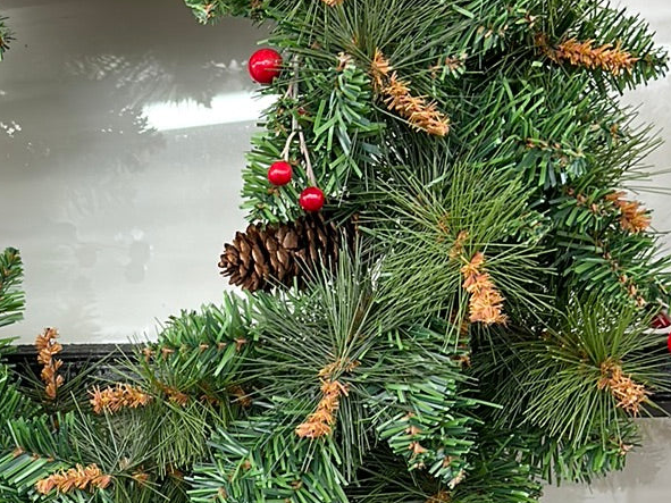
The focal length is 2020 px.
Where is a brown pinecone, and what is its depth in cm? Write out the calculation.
Position in the image: (282, 252)
Opposite edges: (219, 268), (353, 232)
Size in the image = √((353 − 219)² + (268 − 232)²) = 139 px
Physical size ≈ 6.5 cm
Distance = focal length × physical size / size in the image = 2020 × 6.5 / 139 = 94.5 cm
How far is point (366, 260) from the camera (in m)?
0.918
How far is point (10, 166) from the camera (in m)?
1.163
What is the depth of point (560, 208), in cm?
90.6
